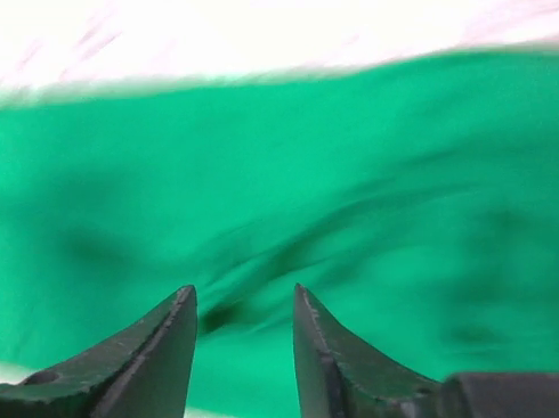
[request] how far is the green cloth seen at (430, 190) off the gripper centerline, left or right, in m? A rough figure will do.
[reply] Right 0.09 m.
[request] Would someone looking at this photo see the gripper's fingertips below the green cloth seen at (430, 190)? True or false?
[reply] True.
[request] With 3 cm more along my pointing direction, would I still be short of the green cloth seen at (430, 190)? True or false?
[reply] True.
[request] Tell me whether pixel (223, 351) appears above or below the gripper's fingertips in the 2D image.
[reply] Below.
